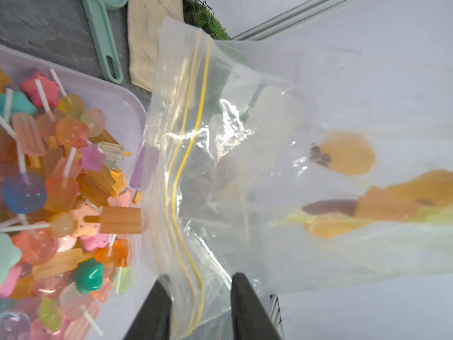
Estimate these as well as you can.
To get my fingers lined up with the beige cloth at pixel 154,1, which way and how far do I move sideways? 59 millimetres left
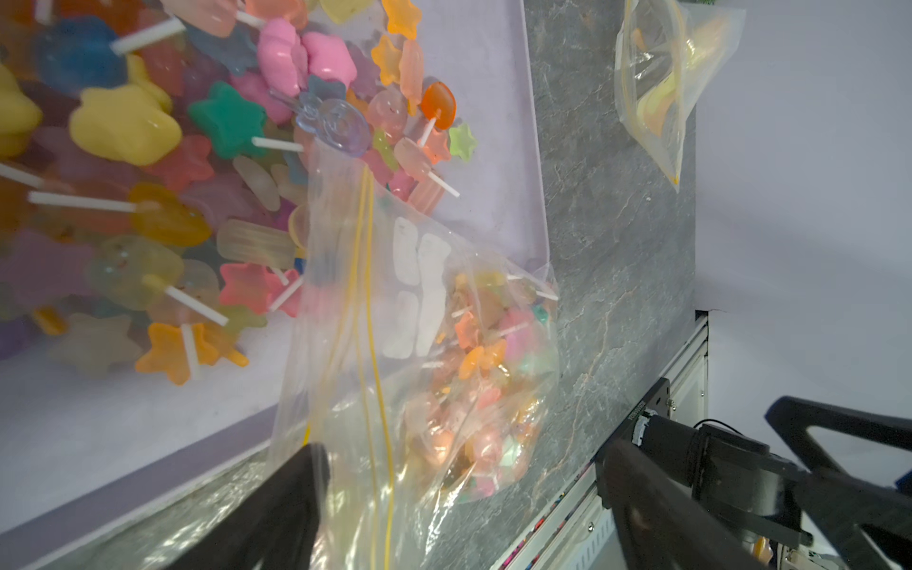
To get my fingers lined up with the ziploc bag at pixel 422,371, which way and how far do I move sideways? 20 millimetres left
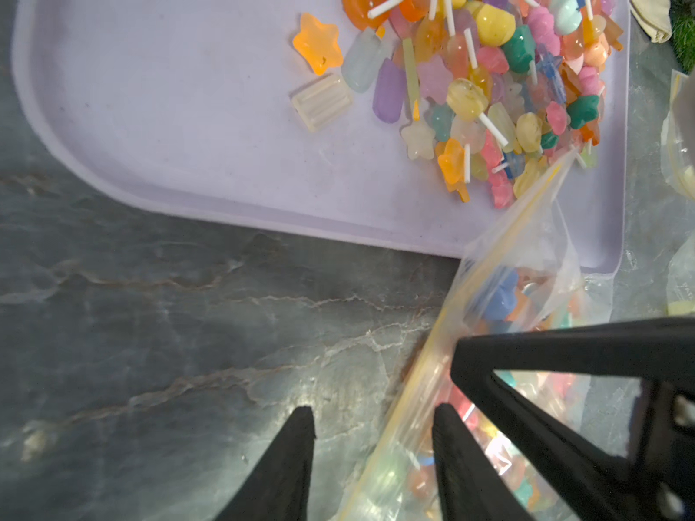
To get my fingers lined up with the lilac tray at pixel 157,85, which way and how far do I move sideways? 70 millimetres left
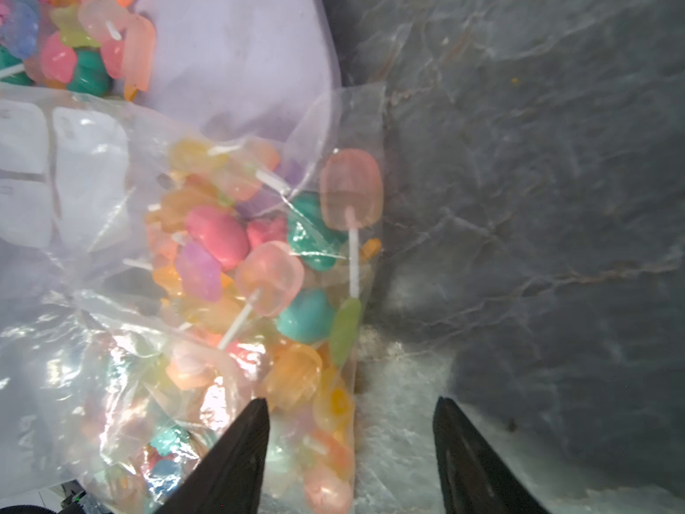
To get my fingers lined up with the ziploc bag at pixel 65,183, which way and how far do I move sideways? 121 millimetres left
